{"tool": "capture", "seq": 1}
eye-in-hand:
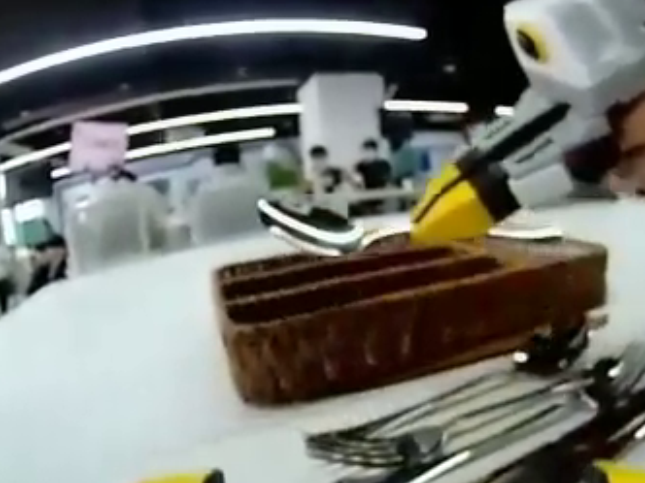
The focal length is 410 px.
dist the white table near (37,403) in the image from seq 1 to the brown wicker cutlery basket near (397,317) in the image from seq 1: 29.5 centimetres
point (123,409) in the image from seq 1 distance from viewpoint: 24.4 centimetres
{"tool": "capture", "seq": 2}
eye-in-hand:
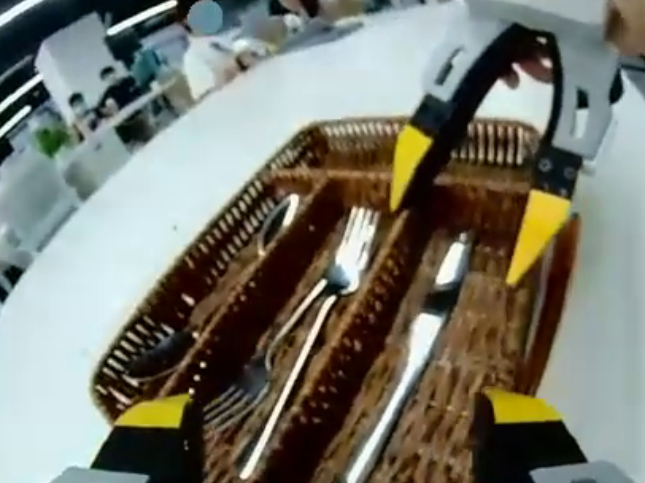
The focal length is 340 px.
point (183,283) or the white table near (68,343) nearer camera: Point (183,283)
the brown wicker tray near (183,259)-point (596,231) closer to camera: Point (596,231)
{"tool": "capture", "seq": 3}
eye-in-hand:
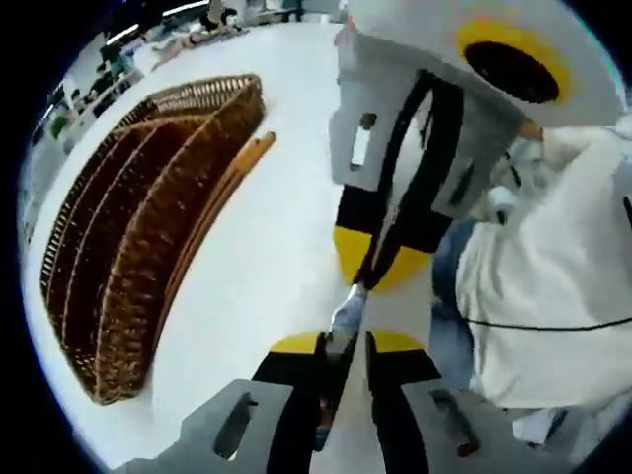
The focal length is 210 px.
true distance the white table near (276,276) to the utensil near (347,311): 5.1 centimetres
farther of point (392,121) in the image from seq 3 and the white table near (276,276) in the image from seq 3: The white table near (276,276) in the image from seq 3
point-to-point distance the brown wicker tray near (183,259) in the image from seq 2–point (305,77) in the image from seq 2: 64.7 centimetres
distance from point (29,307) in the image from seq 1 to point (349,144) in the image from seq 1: 329.4 centimetres
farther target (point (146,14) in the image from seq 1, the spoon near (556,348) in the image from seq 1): Point (146,14) in the image from seq 1
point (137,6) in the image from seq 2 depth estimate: 262.2 centimetres
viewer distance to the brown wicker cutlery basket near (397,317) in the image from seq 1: 25.4 centimetres
